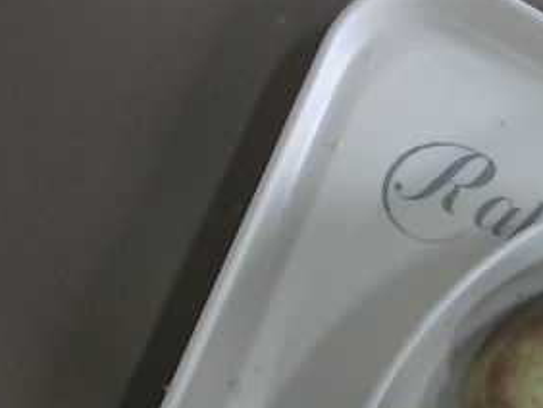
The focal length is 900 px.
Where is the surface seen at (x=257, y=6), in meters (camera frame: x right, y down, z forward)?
(-0.003, -0.047, 0.218)

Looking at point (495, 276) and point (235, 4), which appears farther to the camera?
point (235, 4)

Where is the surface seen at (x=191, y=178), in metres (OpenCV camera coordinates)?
(-0.018, -0.006, 0.209)

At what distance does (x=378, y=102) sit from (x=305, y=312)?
0.05 metres

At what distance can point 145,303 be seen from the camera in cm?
20.4

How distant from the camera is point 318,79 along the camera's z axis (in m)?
0.21

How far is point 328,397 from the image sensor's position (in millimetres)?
206

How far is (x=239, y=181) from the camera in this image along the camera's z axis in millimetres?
212

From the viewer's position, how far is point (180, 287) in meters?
0.21

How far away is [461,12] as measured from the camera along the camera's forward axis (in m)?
0.22

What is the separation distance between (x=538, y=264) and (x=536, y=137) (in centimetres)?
4.1

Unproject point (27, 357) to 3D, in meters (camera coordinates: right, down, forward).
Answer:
(-0.052, 0.033, 0.197)

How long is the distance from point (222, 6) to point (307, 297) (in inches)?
2.82

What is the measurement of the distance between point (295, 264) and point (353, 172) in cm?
2.7

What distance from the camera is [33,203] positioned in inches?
7.91

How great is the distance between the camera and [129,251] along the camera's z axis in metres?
0.20

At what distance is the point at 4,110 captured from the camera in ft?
0.66

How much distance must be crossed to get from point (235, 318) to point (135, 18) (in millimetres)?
73

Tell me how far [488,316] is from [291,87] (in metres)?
0.07
